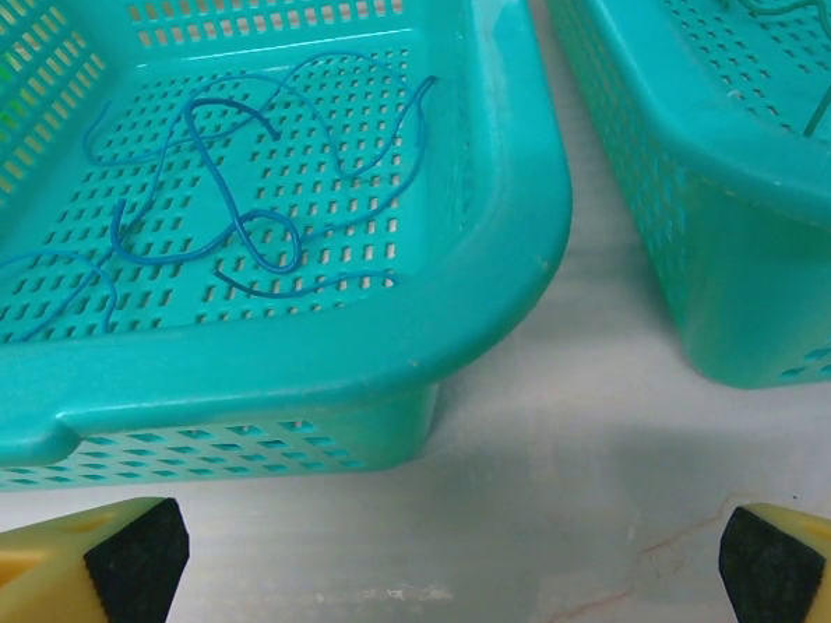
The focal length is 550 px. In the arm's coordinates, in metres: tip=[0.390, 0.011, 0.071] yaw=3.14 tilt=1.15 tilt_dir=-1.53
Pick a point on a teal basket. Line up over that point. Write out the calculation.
Teal basket: at (210, 380)
Going straight down, the gripper lands at: (452, 528)
Gap right in the picture ≈ -0.022 m
Gap up in the picture ≈ 0.001 m
Picture right, in the arm's axes = (cos(yaw), sin(yaw)) = (cos(3.14), sin(3.14)) = (-1.000, 0.002)
Picture up, in the arm's axes = (-sin(yaw), cos(yaw)) = (-0.002, -1.000)
Move = gap right · picture right + gap up · picture up = -0.022 · (-1.000, 0.002) + 0.001 · (-0.002, -1.000) = (0.022, -0.001) m
Goal = tip + move = (0.390, 0.011) + (0.022, -0.001) = (0.412, 0.010) m
Distance to move = √(0.022² + (-0.001)²) = 0.022 m
Lined up to begin with (within 0.02 m)? 0.022 ≥ 0.02, so no
